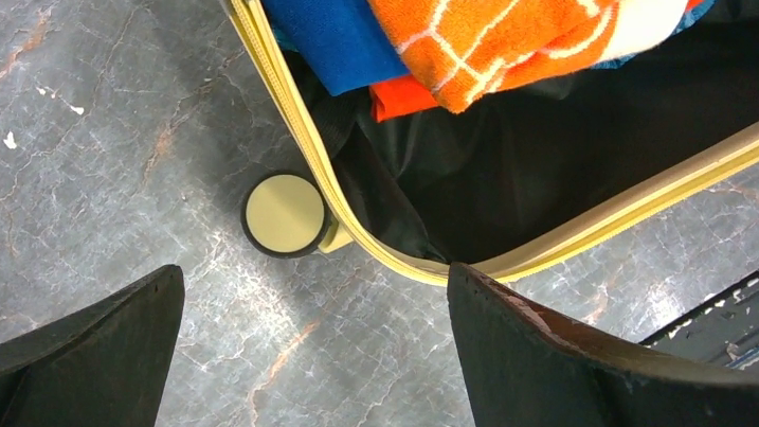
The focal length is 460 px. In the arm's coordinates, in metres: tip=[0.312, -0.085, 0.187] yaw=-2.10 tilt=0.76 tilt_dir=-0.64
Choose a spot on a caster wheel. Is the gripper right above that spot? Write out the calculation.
Caster wheel: pixel (284, 214)
Where the gripper would land: (294, 220)
Error right in the picture ≈ -0.006 m
Error up in the picture ≈ 0.003 m
Picture right, in the arm's axes = (cos(yaw), sin(yaw)) = (cos(-2.10), sin(-2.10)) = (-0.505, -0.863)
Picture up, in the arm's axes = (-sin(yaw), cos(yaw)) = (0.863, -0.505)
Move = error right × picture right + error up × picture up = -0.006 × (-0.505, -0.863) + 0.003 × (0.863, -0.505) = (0.006, 0.004) m
Target = tip + move = (0.312, -0.085) + (0.006, 0.004) = (0.318, -0.081) m
Length of the move = √(0.006² + 0.004²) = 0.007 m
Lined up (within 0.02 m)? 0.007 < 0.02, so yes
